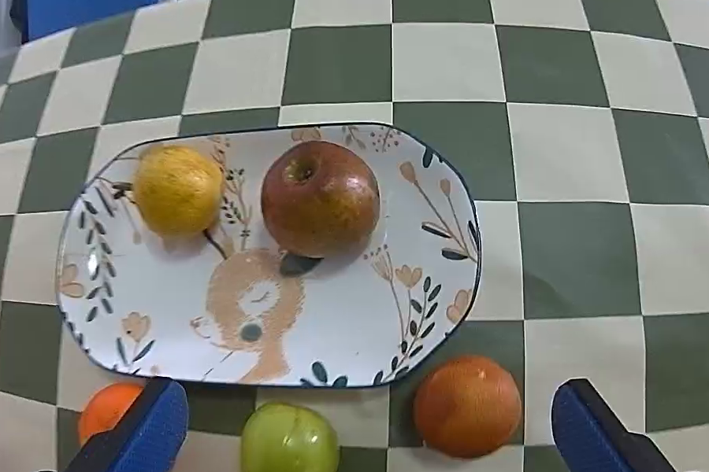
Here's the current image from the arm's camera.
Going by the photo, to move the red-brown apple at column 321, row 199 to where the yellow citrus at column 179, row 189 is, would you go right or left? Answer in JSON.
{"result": "left"}
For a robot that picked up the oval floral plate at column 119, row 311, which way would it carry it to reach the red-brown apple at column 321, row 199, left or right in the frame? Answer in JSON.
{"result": "right"}
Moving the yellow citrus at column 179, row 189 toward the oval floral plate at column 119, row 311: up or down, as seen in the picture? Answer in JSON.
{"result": "down"}
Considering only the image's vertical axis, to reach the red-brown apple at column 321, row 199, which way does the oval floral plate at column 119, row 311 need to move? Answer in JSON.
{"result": "up"}
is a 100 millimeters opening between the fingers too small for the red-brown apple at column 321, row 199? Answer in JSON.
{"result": false}
